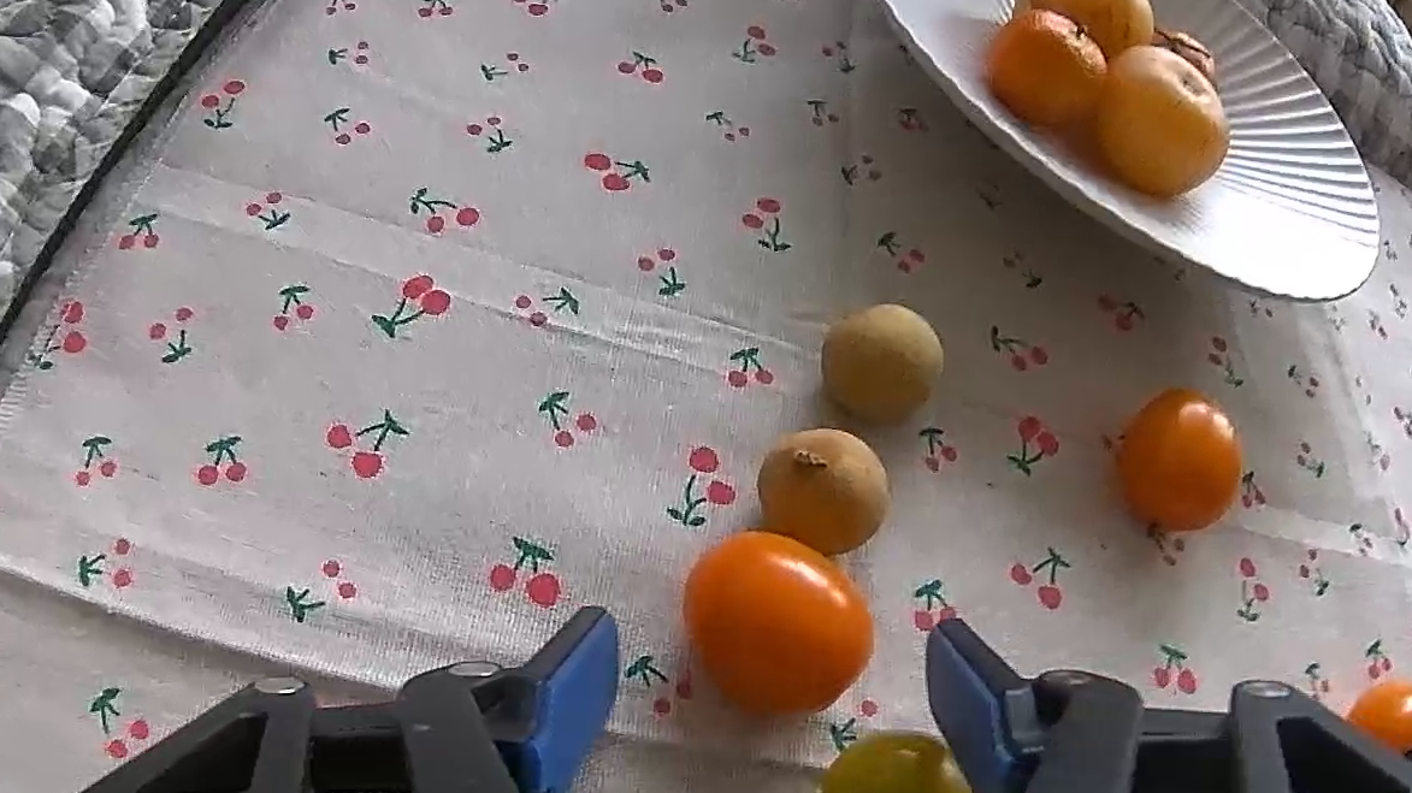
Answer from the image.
Taking the cherry-print cloth near (473, 278) as reference, the orange tomato near (774, 621) appears on the right side in the photo.
the on-screen vertical direction for getting the cherry-print cloth near (473, 278) to the orange tomato near (774, 621) is down
